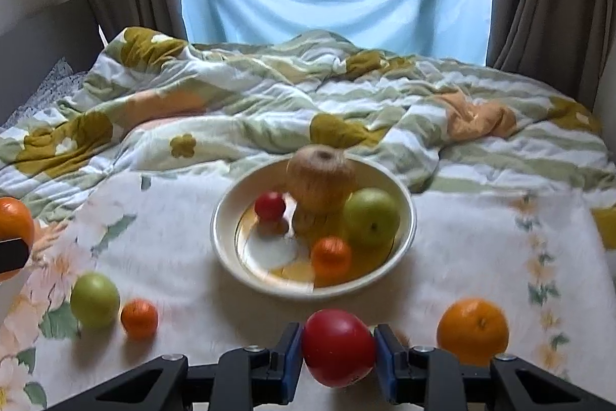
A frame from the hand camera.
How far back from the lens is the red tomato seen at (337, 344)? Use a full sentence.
Relative to the camera, the red tomato seen at (337, 344) sits at a depth of 5.0 in.

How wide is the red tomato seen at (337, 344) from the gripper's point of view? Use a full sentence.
A grasp on the red tomato seen at (337, 344) requires a jaw opening of about 1.0 in.

